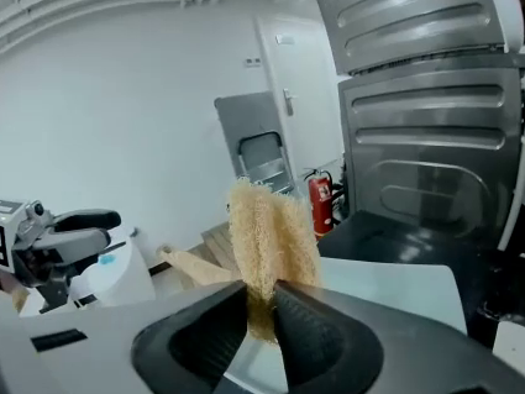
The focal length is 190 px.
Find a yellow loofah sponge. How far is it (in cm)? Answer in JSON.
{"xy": [272, 231], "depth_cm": 10.9}
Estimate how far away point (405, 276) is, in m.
0.17
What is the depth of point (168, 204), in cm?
165.9
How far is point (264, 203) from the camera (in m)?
0.11
